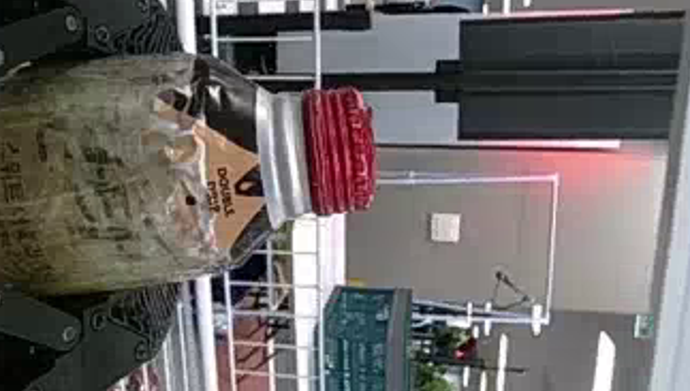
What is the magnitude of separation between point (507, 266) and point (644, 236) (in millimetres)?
556

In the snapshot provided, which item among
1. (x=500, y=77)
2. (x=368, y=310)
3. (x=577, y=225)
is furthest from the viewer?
(x=577, y=225)

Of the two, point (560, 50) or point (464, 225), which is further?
point (464, 225)

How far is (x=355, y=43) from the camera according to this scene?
1982 mm

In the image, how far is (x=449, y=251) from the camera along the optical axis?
2.05 metres

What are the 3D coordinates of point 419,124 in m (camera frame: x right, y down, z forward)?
(0.325, -0.308, 1.995)

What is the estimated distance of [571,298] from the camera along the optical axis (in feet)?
6.46

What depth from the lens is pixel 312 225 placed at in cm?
117.6

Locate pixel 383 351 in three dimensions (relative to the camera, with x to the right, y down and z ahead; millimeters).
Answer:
(101, 408, 1226)

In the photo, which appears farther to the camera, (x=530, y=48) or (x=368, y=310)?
(x=368, y=310)

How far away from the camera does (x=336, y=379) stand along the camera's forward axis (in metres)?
1.30

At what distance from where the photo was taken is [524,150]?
1.92 m

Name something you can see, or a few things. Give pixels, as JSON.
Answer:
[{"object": "bottle", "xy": [84, 174]}]

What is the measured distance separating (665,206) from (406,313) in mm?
1125

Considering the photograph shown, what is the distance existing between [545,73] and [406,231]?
3.507ft

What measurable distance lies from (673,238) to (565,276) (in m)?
1.82

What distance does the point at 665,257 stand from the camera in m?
0.32

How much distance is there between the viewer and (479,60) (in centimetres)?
119.0
